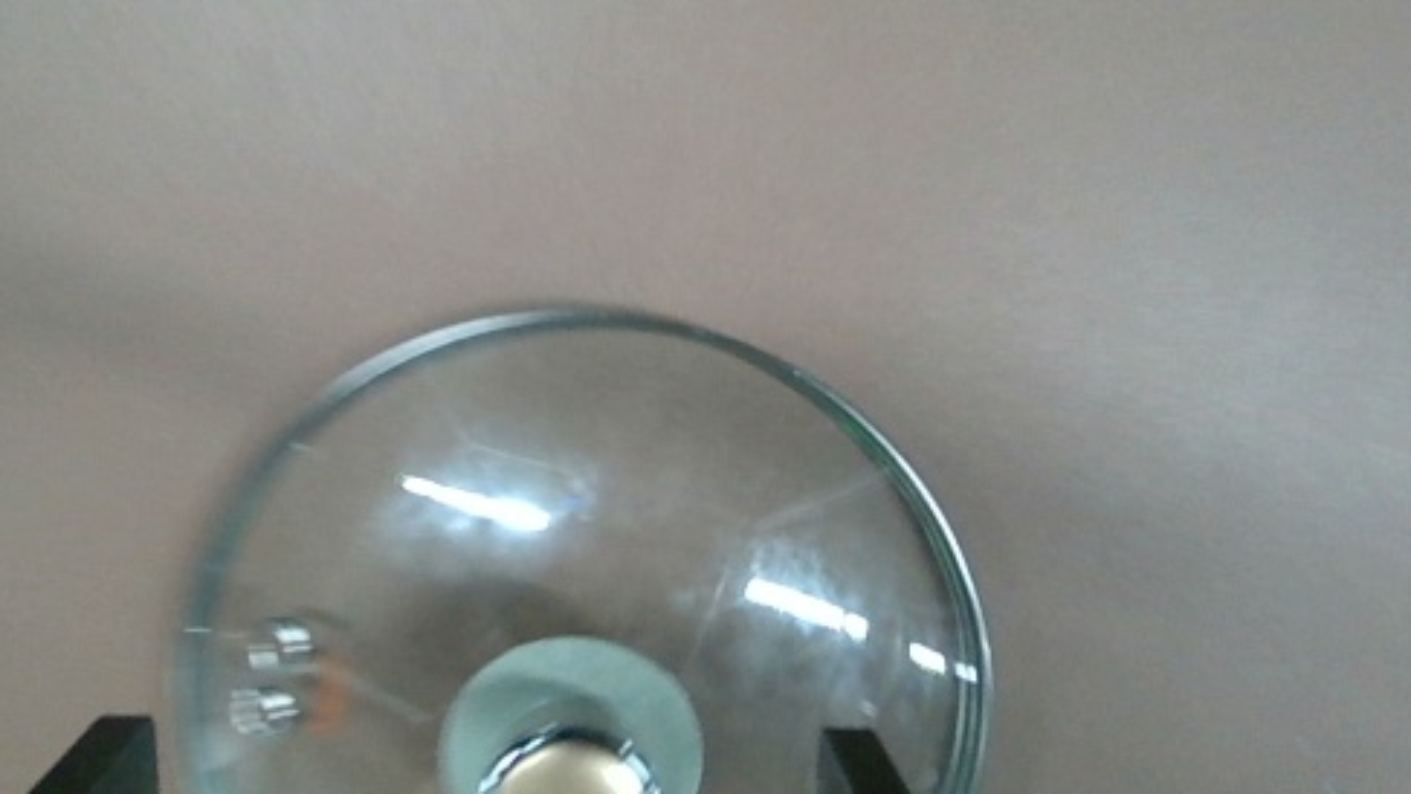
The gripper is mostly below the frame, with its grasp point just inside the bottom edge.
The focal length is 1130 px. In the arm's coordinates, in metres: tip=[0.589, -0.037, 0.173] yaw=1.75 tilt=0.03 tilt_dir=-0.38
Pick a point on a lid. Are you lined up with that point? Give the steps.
Lid: at (496, 499)
Where the gripper would land: (535, 508)
Gap right in the picture ≈ -0.011 m
Gap up in the picture ≈ 0.003 m
Picture right, in the arm's axes = (cos(yaw), sin(yaw)) = (cos(1.75), sin(1.75)) = (-0.178, 0.984)
Picture up, in the arm's axes = (-sin(yaw), cos(yaw)) = (-0.984, -0.178)
Move = gap right * picture right + gap up * picture up = -0.011 * (-0.178, 0.984) + 0.003 * (-0.984, -0.178) = (-0.001, -0.011) m
Goal = tip + move = (0.589, -0.037) + (-0.001, -0.011) = (0.588, -0.048) m
Distance to move = sqrt((-0.001)^2 + (-0.011)^2) = 0.011 m
Lined up (within 0.02 m)? 0.011 < 0.02, so yes
